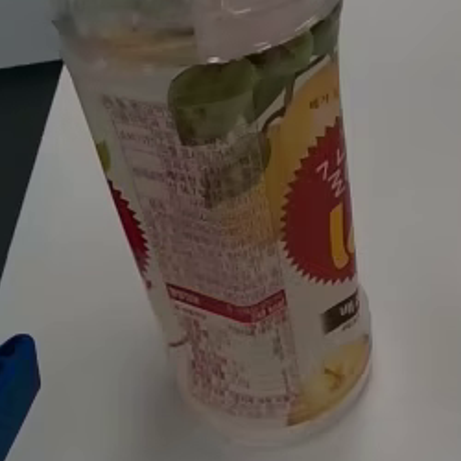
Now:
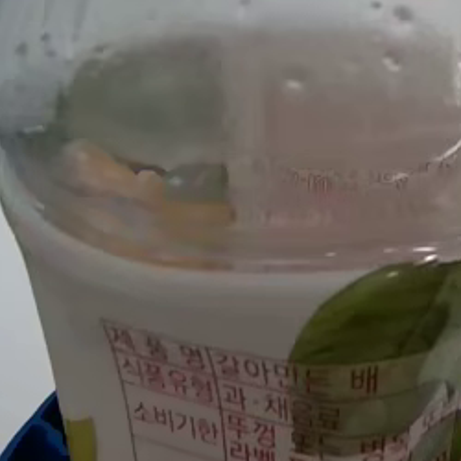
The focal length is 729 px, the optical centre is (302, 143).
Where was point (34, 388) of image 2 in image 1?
hidden
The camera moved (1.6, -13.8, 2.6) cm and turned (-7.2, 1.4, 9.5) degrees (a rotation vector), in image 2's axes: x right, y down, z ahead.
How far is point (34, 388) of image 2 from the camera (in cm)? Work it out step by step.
In image 1: hidden, so can't triangulate
Depth by eye ≈ 32.2 cm
